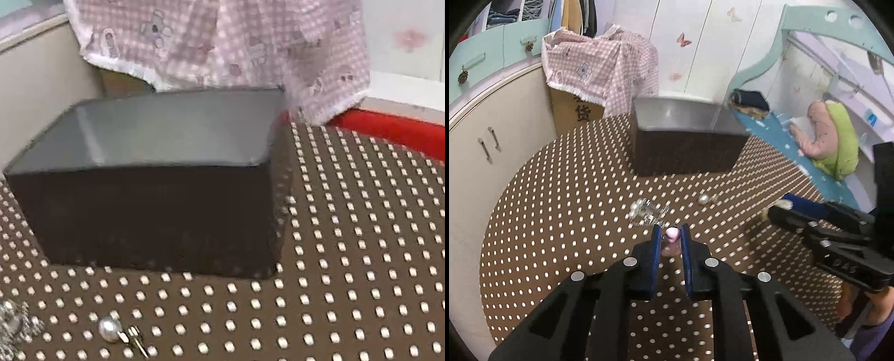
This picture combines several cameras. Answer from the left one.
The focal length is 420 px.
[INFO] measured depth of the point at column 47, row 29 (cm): 93.8
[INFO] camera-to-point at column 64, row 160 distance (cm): 20.1
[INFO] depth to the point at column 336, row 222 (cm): 24.1
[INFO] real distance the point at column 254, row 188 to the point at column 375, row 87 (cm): 124.2
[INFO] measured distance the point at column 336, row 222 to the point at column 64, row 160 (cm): 15.6
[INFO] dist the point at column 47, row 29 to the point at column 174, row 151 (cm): 93.3
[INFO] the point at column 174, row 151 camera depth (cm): 18.8
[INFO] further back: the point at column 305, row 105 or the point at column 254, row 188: point at column 305, row 105
